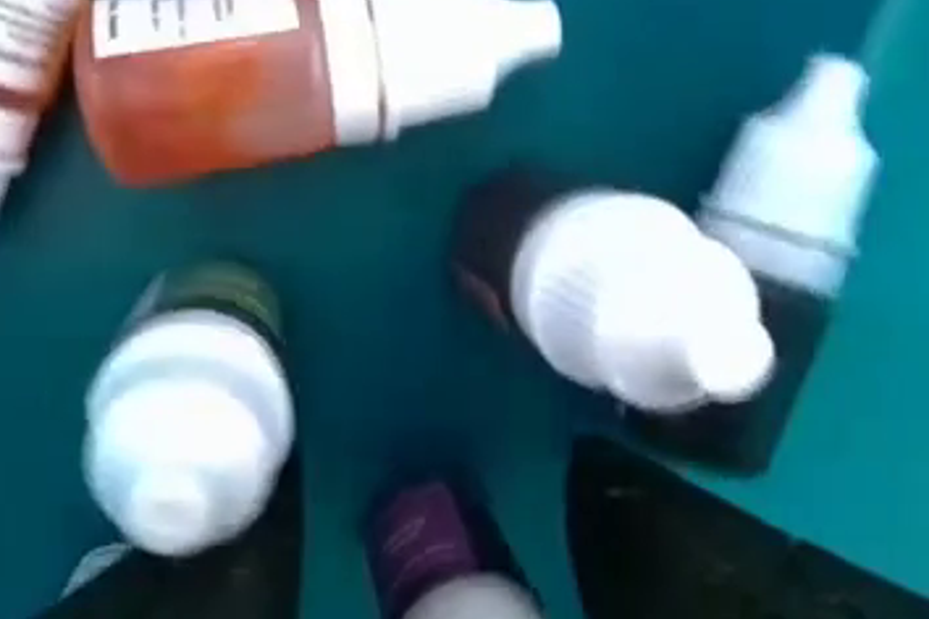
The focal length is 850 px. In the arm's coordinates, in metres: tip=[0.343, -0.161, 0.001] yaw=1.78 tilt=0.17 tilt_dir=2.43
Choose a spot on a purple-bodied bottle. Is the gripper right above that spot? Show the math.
Purple-bodied bottle: pixel (452, 604)
Going straight down, the gripper lands at: (426, 460)
Offset right in the picture ≈ -0.004 m
Offset up in the picture ≈ -0.002 m
Picture right, in the arm's axes = (cos(yaw), sin(yaw)) = (cos(1.78), sin(1.78)) = (-0.208, 0.978)
Picture up, in the arm's axes = (-sin(yaw), cos(yaw)) = (-0.978, -0.208)
Move = offset right × picture right + offset up × picture up = -0.004 × (-0.208, 0.978) + (-0.002) × (-0.978, -0.208) = (0.003, -0.003) m
Goal = tip + move = (0.343, -0.161) + (0.003, -0.003) = (0.346, -0.164) m
Length of the move = √(0.003² + (-0.003)²) = 0.004 m
Lined up (within 0.02 m)? 0.004 < 0.02, so yes
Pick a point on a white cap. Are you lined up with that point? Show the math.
White cap: pixel (190, 415)
Going straight down, the gripper lands at: (426, 460)
Offset right in the picture ≈ -0.027 m
Offset up in the picture ≈ 0.021 m
Picture right, in the arm's axes = (cos(yaw), sin(yaw)) = (cos(1.78), sin(1.78)) = (-0.208, 0.978)
Picture up, in the arm's axes = (-sin(yaw), cos(yaw)) = (-0.978, -0.208)
Move = offset right × picture right + offset up × picture up = -0.027 × (-0.208, 0.978) + 0.021 × (-0.978, -0.208) = (-0.015, -0.031) m
Goal = tip + move = (0.343, -0.161) + (-0.015, -0.031) = (0.328, -0.192) m
Length of the move = √((-0.015)² + (-0.031)²) = 0.034 m
Lined up (within 0.02 m)? 0.034 ≥ 0.02, so no
